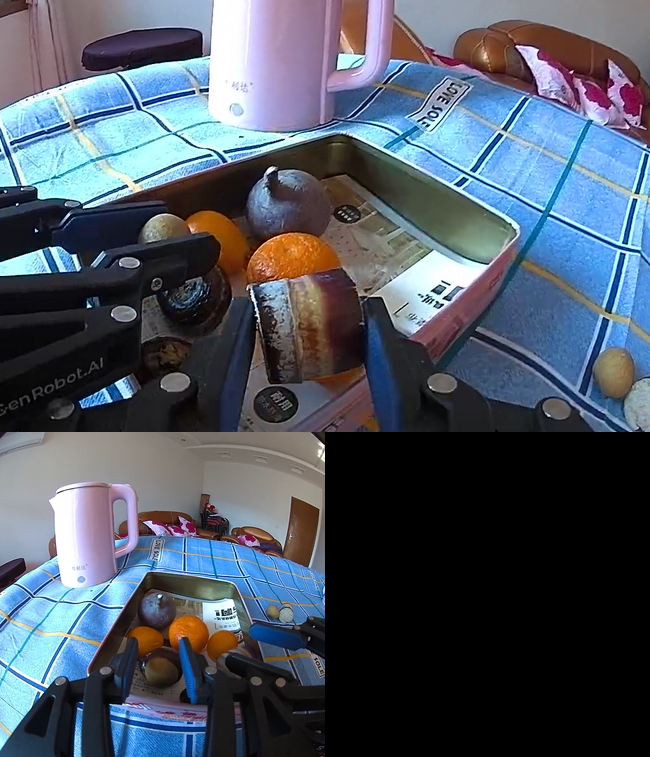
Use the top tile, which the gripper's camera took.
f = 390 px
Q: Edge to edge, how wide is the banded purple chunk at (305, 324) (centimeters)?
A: ~3.0 centimeters.
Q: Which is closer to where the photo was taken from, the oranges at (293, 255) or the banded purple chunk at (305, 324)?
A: The banded purple chunk.
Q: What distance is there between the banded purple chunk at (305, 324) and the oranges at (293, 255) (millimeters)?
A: ~73 millimeters.
